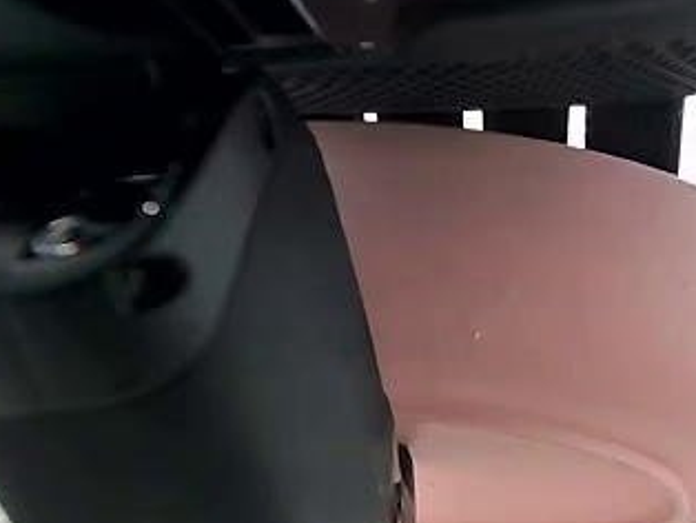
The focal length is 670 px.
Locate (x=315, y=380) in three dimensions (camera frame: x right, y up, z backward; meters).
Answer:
(-0.003, -0.011, -0.061)

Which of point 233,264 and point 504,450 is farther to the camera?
point 504,450

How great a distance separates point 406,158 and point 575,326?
31 millimetres

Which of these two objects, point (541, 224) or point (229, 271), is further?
point (541, 224)

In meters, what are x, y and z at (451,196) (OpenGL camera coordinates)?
(0.013, 0.008, -0.083)

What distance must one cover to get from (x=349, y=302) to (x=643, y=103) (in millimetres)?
50

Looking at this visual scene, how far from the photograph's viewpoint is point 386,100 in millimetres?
85

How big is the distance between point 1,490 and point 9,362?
0.56 inches

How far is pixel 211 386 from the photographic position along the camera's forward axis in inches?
2.00

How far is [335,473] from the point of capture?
6.5 cm

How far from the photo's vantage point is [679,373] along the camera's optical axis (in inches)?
3.21

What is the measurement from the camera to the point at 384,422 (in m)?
0.079

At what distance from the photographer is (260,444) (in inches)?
2.19

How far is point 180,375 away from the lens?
49 millimetres

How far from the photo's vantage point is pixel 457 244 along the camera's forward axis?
82 millimetres

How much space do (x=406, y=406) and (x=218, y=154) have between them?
0.045 m

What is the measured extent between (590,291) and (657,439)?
0.080 ft

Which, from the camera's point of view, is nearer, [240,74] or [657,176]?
[240,74]

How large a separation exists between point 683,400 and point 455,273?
0.118 feet

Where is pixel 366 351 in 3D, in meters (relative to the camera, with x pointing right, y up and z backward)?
(0.002, -0.010, -0.075)

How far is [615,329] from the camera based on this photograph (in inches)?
3.12
